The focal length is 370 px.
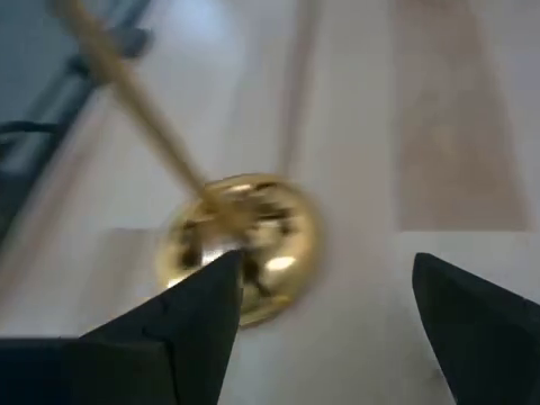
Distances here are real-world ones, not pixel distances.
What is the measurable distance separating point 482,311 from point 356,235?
6.7 cm

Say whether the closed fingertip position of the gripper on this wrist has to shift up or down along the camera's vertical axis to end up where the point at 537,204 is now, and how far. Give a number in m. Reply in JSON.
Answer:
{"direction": "up", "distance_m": 0.018}

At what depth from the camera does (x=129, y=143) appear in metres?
0.20

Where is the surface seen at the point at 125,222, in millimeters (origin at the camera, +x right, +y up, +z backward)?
(-65, -9, -171)

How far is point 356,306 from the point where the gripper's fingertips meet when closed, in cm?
2.3

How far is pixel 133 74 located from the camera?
24.2cm

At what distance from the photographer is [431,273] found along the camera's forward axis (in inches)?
3.53

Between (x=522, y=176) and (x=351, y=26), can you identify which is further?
(x=351, y=26)

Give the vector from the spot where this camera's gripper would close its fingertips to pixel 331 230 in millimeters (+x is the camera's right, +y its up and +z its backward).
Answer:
(6, 8, -31)

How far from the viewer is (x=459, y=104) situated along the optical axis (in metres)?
0.15

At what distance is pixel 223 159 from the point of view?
0.18 metres

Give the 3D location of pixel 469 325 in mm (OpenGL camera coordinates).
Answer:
(42, -26, -74)

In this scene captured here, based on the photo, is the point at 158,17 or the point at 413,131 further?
the point at 158,17

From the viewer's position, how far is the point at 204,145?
0.608ft

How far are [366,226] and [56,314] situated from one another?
12.9cm

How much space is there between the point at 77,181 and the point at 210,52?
0.362 feet

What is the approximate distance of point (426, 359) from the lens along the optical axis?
4.17 inches

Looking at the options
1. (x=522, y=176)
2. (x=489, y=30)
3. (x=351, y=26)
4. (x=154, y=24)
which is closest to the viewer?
(x=522, y=176)

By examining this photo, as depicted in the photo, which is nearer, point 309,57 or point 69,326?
point 69,326

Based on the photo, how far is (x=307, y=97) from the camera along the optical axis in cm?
18.4

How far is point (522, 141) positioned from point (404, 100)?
52 millimetres

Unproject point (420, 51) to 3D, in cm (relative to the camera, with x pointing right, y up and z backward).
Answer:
(7.6, 7.7, -18.1)

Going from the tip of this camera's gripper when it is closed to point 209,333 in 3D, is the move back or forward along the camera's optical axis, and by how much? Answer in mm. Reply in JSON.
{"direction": "back", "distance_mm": 30}

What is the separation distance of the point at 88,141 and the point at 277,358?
0.17 meters

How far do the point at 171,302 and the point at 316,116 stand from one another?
0.13m

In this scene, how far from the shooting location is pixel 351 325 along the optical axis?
11.8 centimetres

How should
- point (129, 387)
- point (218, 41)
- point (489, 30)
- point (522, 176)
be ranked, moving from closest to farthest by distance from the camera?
point (129, 387), point (522, 176), point (489, 30), point (218, 41)
